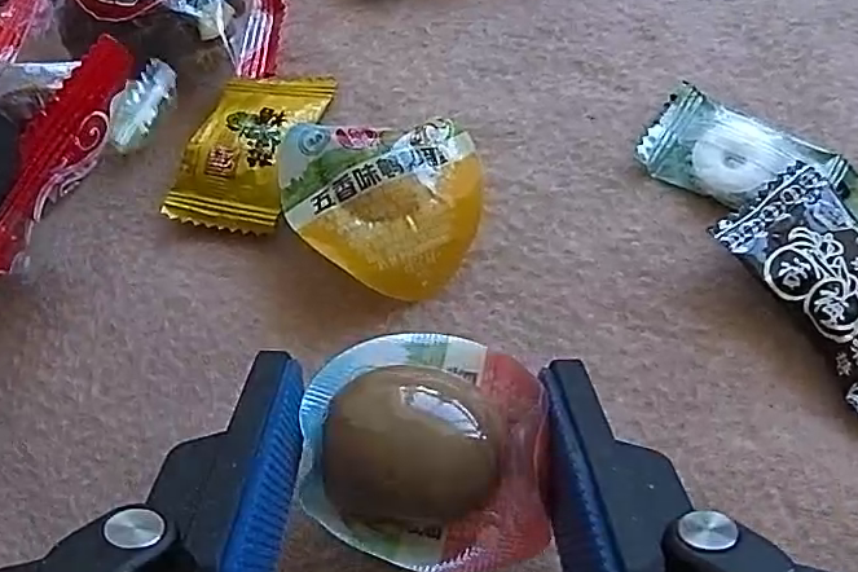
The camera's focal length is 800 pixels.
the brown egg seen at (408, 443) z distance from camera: 0.10 m
